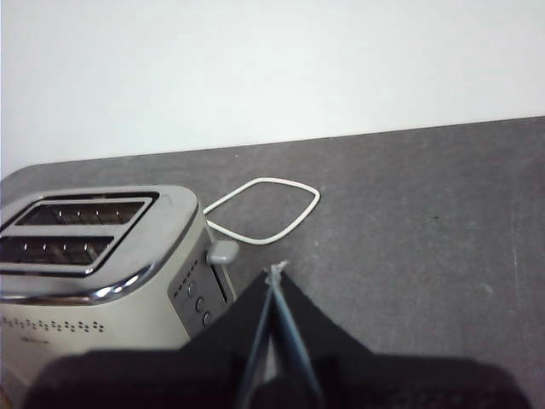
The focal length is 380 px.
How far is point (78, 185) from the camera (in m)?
0.869
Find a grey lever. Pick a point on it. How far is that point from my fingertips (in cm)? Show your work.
Where the fingertips would meet: at (279, 277), depth ≈ 13.4 cm
Grey lever: at (222, 250), depth ≈ 36.4 cm
Forward = object depth - fingertip depth = 36.4 - 13.4 = 23.0 cm
Right of the fingertips ≈ -5.4 cm
Down from the fingertips ≈ 1.9 cm
Total distance = sqrt(forward^2 + right^2 + down^2) = sqrt(23.0^2 + (-5.4)^2 + 1.9^2) = 23.7 cm
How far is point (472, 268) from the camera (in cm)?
45.7
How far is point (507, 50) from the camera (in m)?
0.651
